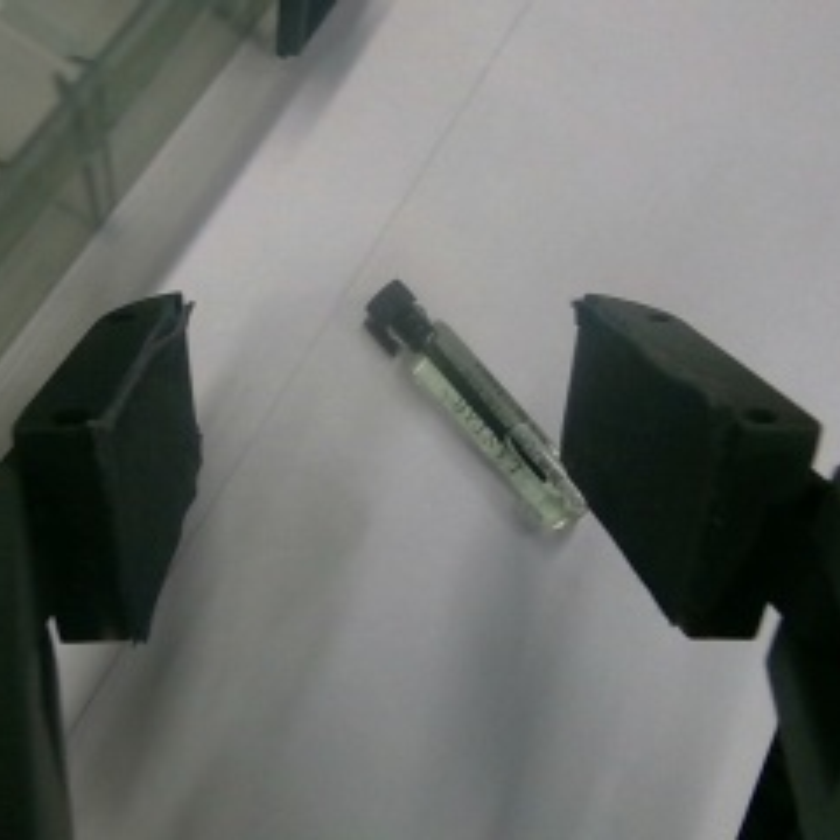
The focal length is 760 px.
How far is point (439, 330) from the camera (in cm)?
13.5
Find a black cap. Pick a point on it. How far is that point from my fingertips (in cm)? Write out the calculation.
Where the fingertips would meet: at (366, 387), depth ≈ 10.8 cm
Black cap: at (397, 323), depth ≈ 13.4 cm
Forward = object depth - fingertip depth = 13.4 - 10.8 = 2.6 cm
Right of the fingertips ≈ 0.7 cm
Down from the fingertips ≈ -1.2 cm
Straight-line distance = sqrt(forward^2 + right^2 + down^2) = sqrt(2.6^2 + 0.7^2 + (-1.2)^2) = 2.9 cm
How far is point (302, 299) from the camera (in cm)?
13.7
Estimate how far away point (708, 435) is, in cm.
7.9
